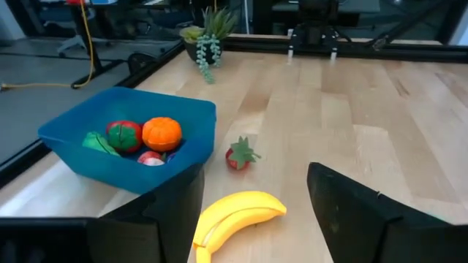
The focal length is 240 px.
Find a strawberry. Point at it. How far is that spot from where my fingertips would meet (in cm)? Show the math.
Where the fingertips would meet: pixel (258, 175), depth ≈ 11.0 cm
Strawberry: pixel (241, 155), depth ≈ 28.5 cm
Forward = object depth − fingertip depth = 28.5 − 11.0 = 17.5 cm
Right of the fingertips ≈ -0.4 cm
Down from the fingertips ≈ 0.7 cm
Straight-line distance = √(forward² + right² + down²) = √(17.5² + (-0.4)² + 0.7²) = 17.5 cm
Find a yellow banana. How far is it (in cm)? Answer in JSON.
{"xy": [247, 207], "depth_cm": 21.4}
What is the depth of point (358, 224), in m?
0.067
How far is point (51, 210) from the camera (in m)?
0.259
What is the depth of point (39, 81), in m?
2.579
